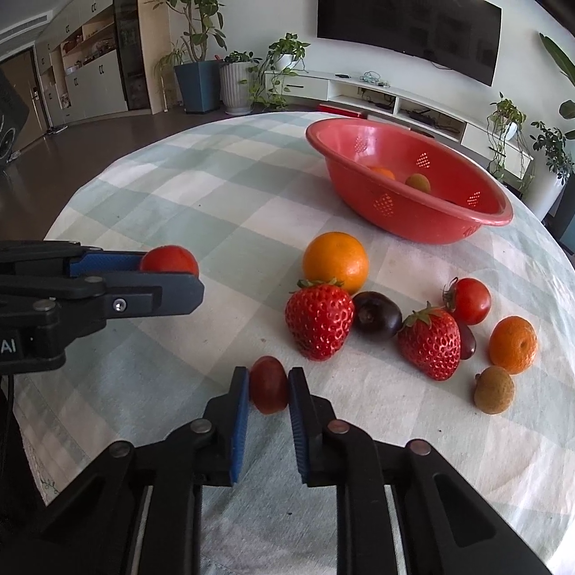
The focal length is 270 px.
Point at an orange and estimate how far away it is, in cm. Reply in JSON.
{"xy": [336, 254], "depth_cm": 13.2}
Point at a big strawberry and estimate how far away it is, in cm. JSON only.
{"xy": [429, 336], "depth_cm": 11.4}
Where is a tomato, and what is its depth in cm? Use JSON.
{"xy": [166, 258], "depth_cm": 10.8}
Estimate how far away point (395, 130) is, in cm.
23.4
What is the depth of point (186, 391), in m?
0.12
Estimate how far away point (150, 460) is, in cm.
6.3
